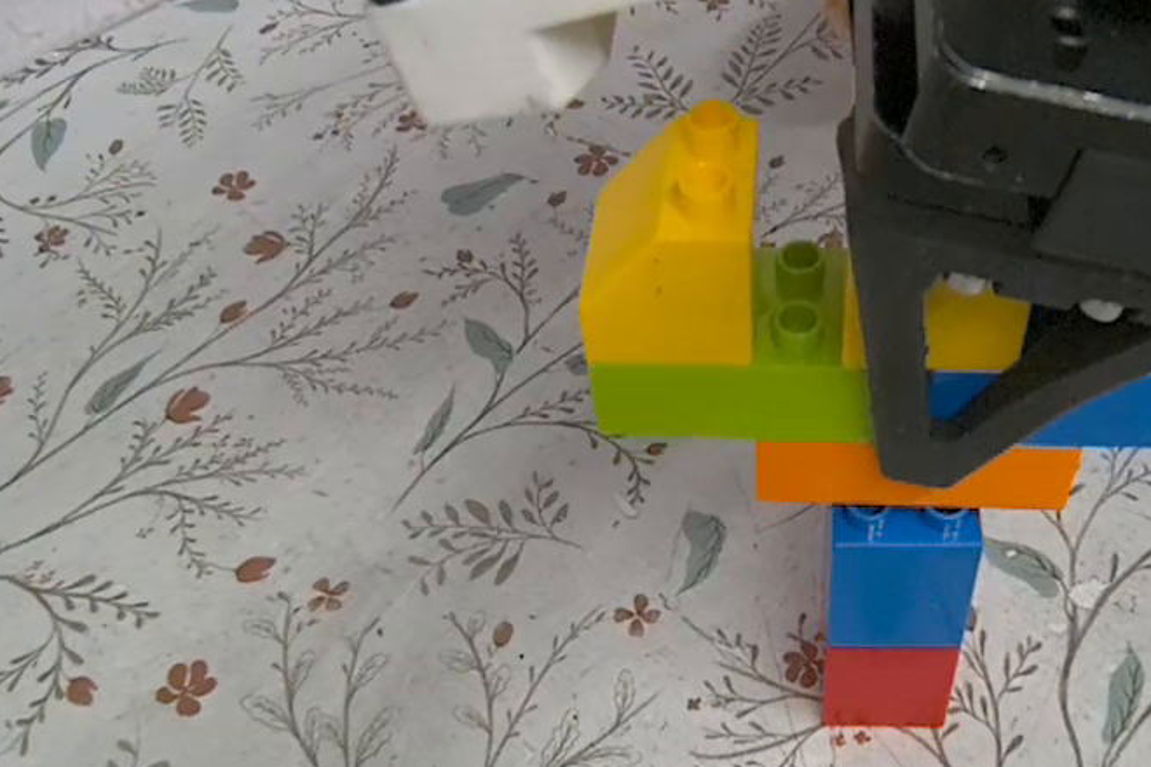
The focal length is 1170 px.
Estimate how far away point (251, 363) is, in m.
0.395
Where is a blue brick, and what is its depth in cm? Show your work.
Pixel: (909, 556)
Edges: (830, 576), (974, 581)
Size in the image = √((974 - 830)² + (581 - 576)²) = 144 px
Physical size ≈ 3.1 cm
Depth = focal length × physical size / size in the image = 1170 × 3.1 / 144 = 25.2 cm
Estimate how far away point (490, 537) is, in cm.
34.7
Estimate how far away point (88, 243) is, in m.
0.436
